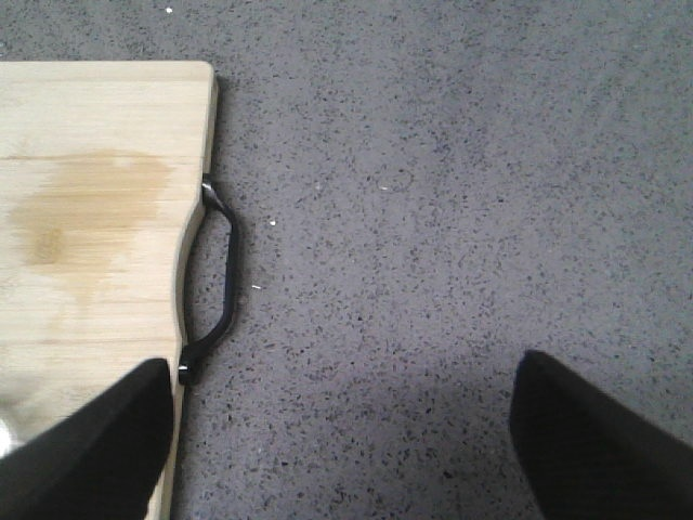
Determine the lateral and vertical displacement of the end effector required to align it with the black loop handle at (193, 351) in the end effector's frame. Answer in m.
It's 0.072 metres to the left and 0.061 metres down in the gripper's frame.
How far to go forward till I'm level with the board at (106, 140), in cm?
I'd say 20.3 centimetres.
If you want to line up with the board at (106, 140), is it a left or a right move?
Should be left.
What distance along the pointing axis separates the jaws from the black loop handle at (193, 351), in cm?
Estimated 11.8 centimetres.
